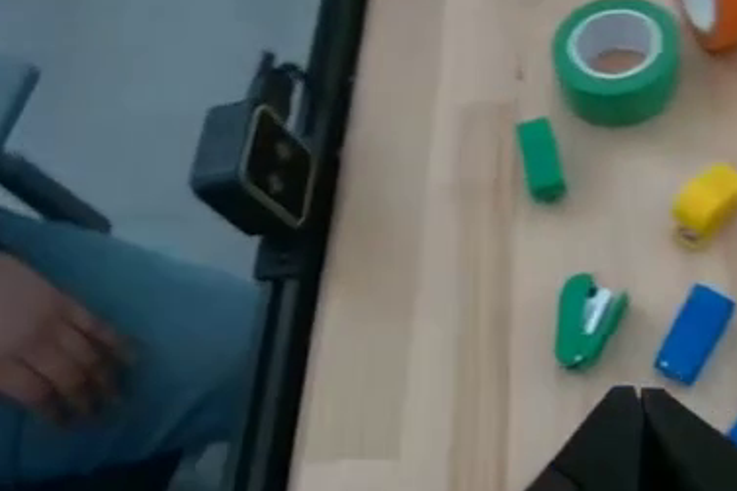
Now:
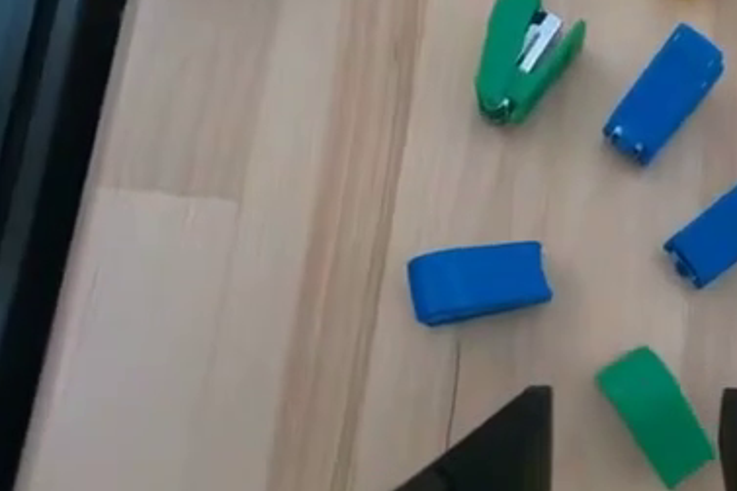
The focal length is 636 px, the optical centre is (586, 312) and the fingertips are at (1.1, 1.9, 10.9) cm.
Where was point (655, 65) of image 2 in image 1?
[682, 316]
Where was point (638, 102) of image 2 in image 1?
[674, 344]
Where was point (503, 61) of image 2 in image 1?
[572, 330]
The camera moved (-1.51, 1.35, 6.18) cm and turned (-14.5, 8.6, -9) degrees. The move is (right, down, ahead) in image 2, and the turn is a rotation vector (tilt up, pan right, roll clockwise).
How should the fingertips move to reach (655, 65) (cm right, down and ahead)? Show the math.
Same point in image 1: (682, 316)
Lens distortion: small
Without the rotation = (682, 316) rotated by (14.5, -8.6, 9) degrees = (598, 161)
Shift in y = 161 - 65 = 96 px
Pixels from centre = 161 - 312 = -151 px
Depth = (focal length * move down - pixels from centre * move ahead) / shift = (636 * 1.35 - (-151) * 6.18) / 96 = (858.6 - (-933.18)) / 96 = 1791.78 / 96 = 18.7 cm
Right of the camera = (x - centre x) * depth / focal length = (655 - 586) * 18.7 / 636 = 2.0 cm
Down from the camera = (y - centre y) * depth / focal length = (65 - 312) * 18.7 / 636 = -7.3 cm
Offset = (right, down, depth) - fingertips = (2.0, -7.3, 18.7) - (1.1, 1.9, 10.9) = (0.9, -9.2, 7.8) cm
Between the fingers? no
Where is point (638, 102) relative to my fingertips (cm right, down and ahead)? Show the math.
Same point in image 1: (674, 344)
Lens distortion: small
Without the rotation = (674, 344) rotated by (14.5, -8.6, 9) degrees = (585, 188)
Shift in y = 188 - 102 = 86 px
Pixels from centre = 188 - 312 = -124 px
Depth = (focal length * move down - pixels from centre * move ahead) / shift = (636 * 1.35 - (-124) * 6.18) / 86 = (858.6 - (-766.32)) / 86 = 1624.92 / 86 = 18.9 cm
Right of the camera = (x - centre x) * depth / focal length = (638 - 586) * 18.9 / 636 = 1.5 cm
Down from the camera = (y - centre y) * depth / focal length = (102 - 312) * 18.9 / 636 = -6.2 cm
Offset = (right, down, depth) - fingertips = (1.5, -6.2, 18.9) - (1.1, 1.9, 10.9) = (0.4, -8.1, 8.0) cm
Between the fingers? no
